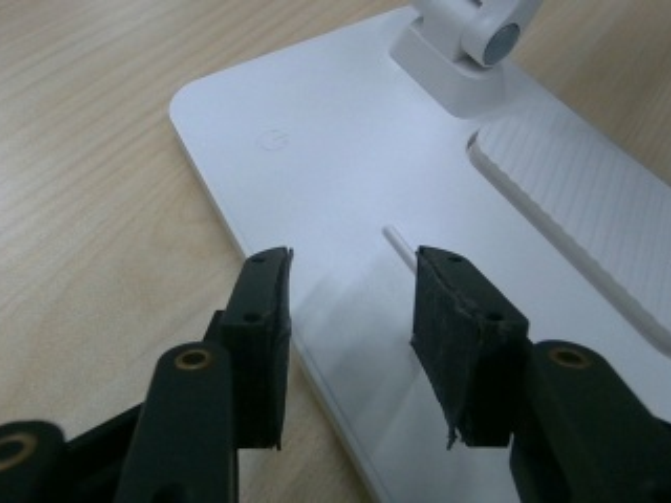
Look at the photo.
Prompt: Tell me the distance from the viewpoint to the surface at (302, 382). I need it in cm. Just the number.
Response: 11.9

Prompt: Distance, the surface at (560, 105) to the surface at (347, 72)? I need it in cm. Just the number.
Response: 7.5

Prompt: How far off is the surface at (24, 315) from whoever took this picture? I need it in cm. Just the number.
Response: 12.8

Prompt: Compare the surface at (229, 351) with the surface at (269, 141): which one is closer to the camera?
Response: surface at (229, 351)

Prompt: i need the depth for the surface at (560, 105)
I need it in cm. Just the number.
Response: 15.8

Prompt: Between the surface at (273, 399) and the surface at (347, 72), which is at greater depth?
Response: surface at (347, 72)

